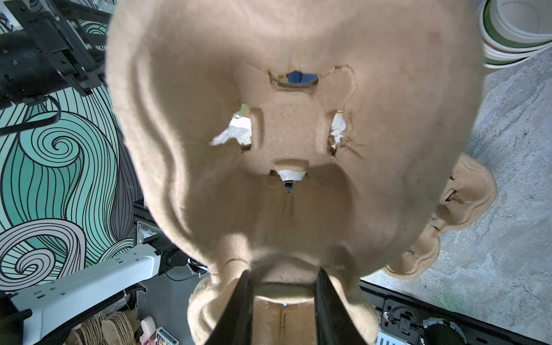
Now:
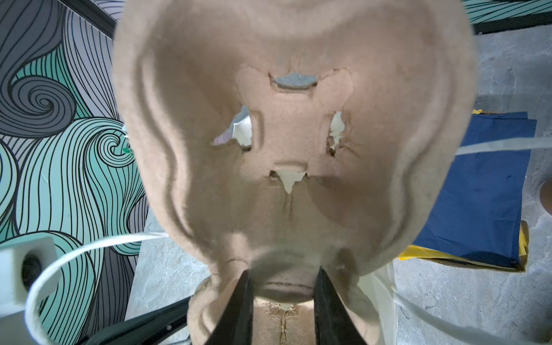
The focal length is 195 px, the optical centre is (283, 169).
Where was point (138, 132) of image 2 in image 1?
moved
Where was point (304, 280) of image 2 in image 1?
moved
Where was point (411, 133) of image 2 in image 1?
moved
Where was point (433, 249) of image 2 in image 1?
hidden
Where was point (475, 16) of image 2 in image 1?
out of view
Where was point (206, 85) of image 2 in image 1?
moved
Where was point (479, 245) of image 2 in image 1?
hidden
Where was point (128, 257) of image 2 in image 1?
hidden
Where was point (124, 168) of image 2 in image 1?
hidden
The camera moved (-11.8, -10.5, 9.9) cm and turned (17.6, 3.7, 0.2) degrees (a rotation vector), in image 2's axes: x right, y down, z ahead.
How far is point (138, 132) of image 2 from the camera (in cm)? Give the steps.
In image 1: it moved, so can't triangulate
Estimated depth: about 6.1 cm
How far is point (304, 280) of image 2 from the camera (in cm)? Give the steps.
In image 1: it moved, so can't triangulate
Estimated depth: about 8.7 cm
